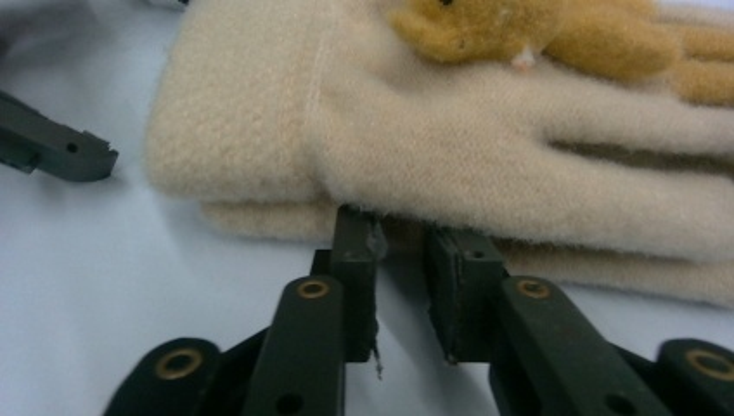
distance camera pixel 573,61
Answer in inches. That's 3.4 inches.
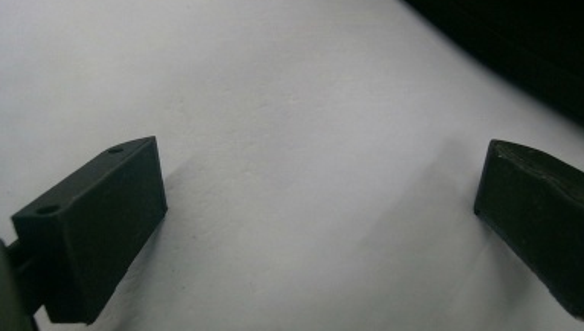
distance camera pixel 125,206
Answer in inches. That's 2.8 inches.
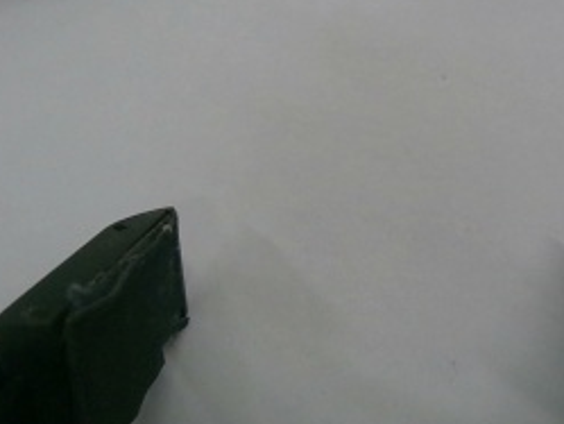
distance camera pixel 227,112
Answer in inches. That's 5.1 inches.
